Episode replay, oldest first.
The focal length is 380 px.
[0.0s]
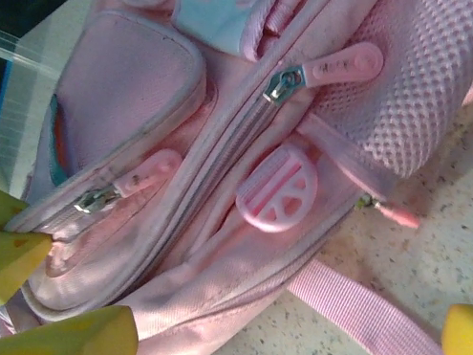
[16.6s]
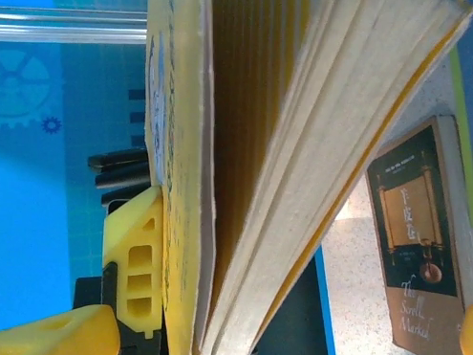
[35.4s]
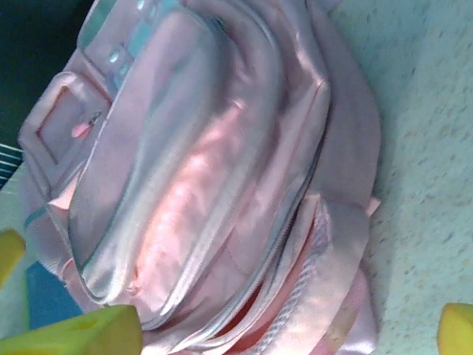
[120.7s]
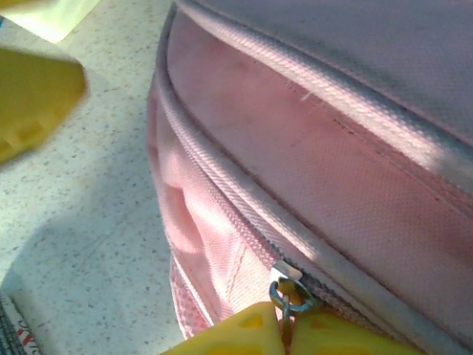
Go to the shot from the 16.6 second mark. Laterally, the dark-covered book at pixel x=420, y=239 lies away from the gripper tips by 0.123 m right.
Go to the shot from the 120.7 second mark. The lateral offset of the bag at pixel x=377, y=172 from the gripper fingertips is 0.020 m right.
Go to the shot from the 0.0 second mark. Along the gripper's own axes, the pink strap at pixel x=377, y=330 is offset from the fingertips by 0.041 m right, 0.060 m down and 0.053 m forward.
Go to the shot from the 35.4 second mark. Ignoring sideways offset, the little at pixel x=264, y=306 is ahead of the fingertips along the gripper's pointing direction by 0.090 m.
